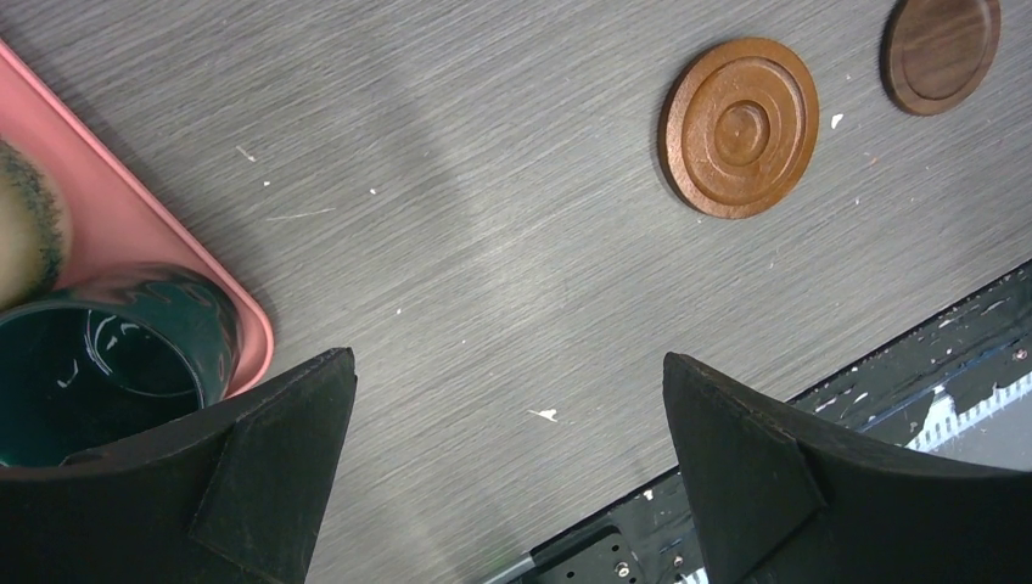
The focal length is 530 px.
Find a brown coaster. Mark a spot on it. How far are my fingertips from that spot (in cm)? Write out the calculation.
Where the fingertips would meet: at (507, 358), depth ≈ 14.9 cm
Brown coaster: at (740, 114), depth ≈ 32.9 cm
Ahead = object depth - fingertip depth = 32.9 - 14.9 = 18.0 cm
Right of the fingertips ≈ 14.4 cm
Down from the fingertips ≈ -13.2 cm
Total distance = √(ahead² + right² + down²) = √(18.0² + 14.4² + (-13.2)²) = 26.6 cm
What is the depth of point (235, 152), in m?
0.276
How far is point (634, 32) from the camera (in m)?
0.306
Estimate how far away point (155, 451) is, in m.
0.075
